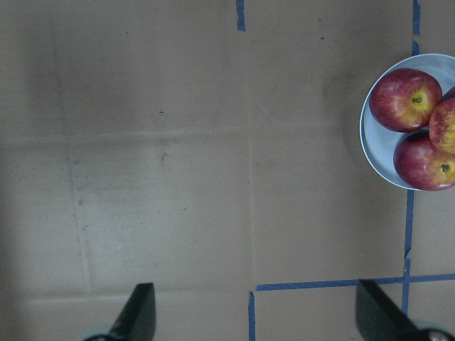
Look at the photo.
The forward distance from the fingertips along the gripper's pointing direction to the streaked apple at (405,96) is 24.4cm.
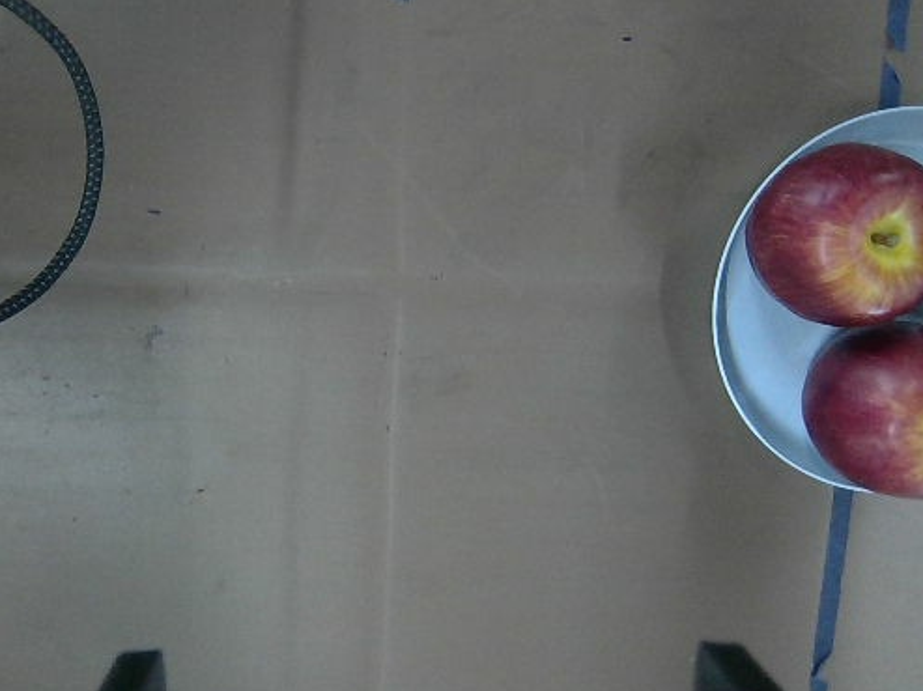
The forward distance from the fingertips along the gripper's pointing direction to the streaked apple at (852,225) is 20.5cm.
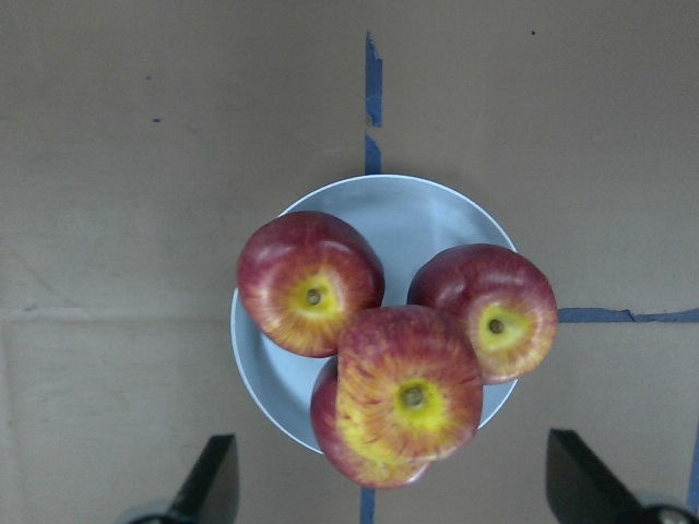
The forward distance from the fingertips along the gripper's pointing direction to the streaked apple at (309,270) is 9.0cm.
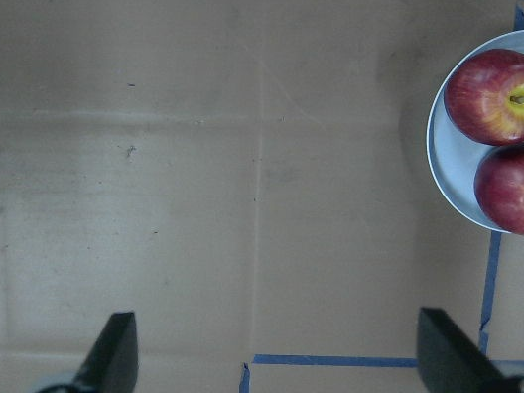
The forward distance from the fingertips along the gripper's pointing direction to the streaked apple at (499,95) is 20.7cm.
